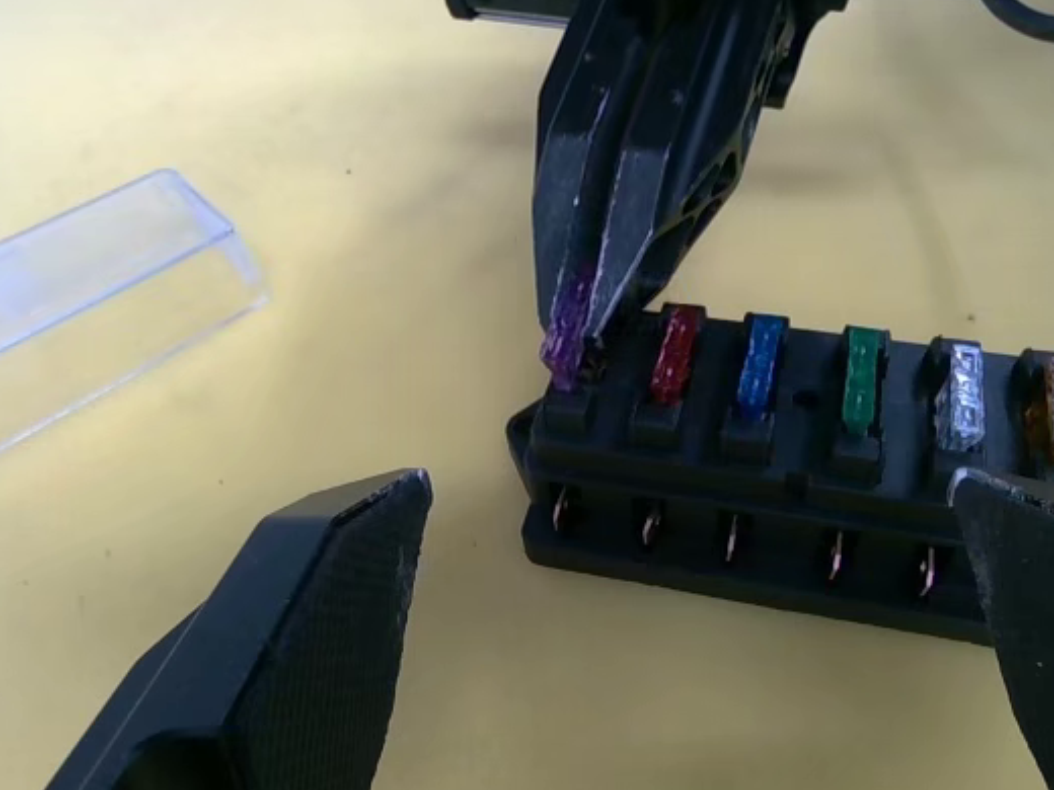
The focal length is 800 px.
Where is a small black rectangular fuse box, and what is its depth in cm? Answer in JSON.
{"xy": [761, 462], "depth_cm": 13.2}
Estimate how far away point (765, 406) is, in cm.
13.3
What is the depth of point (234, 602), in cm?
6.7
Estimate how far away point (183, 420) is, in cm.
17.7
